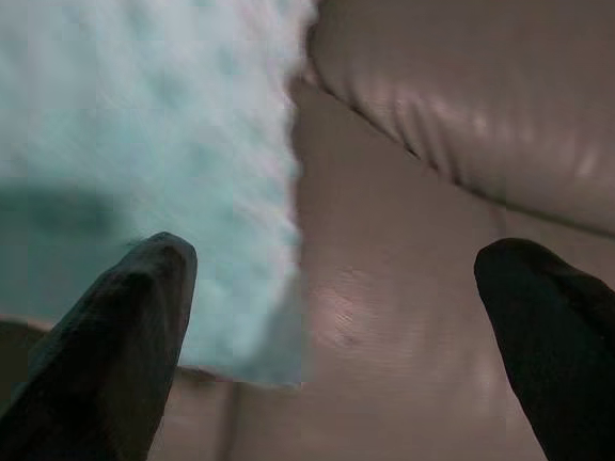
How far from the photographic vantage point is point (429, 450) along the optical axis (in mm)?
246

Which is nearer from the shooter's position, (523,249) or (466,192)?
(523,249)

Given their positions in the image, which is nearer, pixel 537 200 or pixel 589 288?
pixel 589 288

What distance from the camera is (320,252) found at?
0.246 m

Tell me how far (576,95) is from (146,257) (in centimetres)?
33.7

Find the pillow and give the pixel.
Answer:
[120, 110]

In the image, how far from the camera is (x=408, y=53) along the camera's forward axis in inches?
11.46

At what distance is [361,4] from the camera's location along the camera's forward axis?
0.294 metres

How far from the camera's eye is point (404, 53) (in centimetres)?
29.0

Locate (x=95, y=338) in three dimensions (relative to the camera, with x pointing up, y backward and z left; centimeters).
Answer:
(-1.6, -6.3, 3.0)

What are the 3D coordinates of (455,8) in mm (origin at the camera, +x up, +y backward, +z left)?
(159, -312, -106)

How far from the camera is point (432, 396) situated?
0.245 m

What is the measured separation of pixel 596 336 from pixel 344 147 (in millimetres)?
212

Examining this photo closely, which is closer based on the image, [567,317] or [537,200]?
[567,317]

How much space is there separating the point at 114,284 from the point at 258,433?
0.625 feet

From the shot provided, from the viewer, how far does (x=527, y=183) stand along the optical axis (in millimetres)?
312

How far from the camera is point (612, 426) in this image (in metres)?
0.064

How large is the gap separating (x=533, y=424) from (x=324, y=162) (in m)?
0.195
